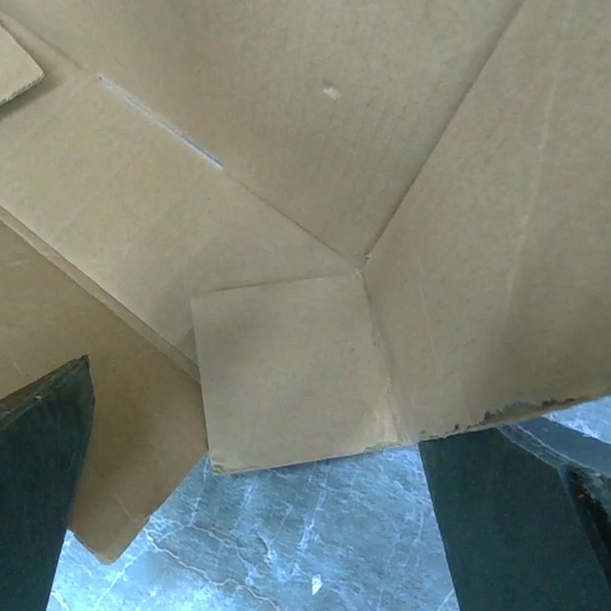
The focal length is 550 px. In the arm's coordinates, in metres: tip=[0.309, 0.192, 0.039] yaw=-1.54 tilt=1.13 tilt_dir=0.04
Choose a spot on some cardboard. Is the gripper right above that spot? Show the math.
Cardboard: pixel (1, 225)
Going straight down, the gripper lands at: (251, 376)
Gap right in the picture ≈ -0.082 m
Gap up in the picture ≈ 0.051 m
Picture right, in the arm's axes = (cos(yaw), sin(yaw)) = (cos(-1.54), sin(-1.54)) = (0.031, -1.000)
Picture up, in the arm's axes = (-sin(yaw), cos(yaw)) = (1.000, 0.031)
Move = gap right · picture right + gap up · picture up = -0.082 · (0.031, -1.000) + 0.051 · (1.000, 0.031) = (0.048, 0.084) m
New position = tip + move = (0.309, 0.192) + (0.048, 0.084) = (0.357, 0.276) m
Length of the move = √(0.048² + 0.084²) = 0.097 m
Lined up (within 0.02 m)? 0.097 ≥ 0.02, so no
